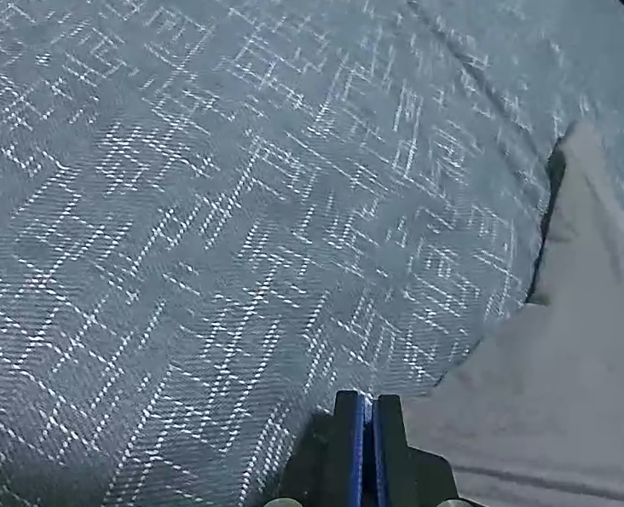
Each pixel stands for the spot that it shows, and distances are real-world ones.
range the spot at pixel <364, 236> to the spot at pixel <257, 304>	2 inches
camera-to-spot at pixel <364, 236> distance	6 inches
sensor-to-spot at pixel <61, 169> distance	5 inches
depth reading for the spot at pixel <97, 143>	5 inches
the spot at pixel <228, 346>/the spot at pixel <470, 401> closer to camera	the spot at pixel <228, 346>
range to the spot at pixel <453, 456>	5 inches
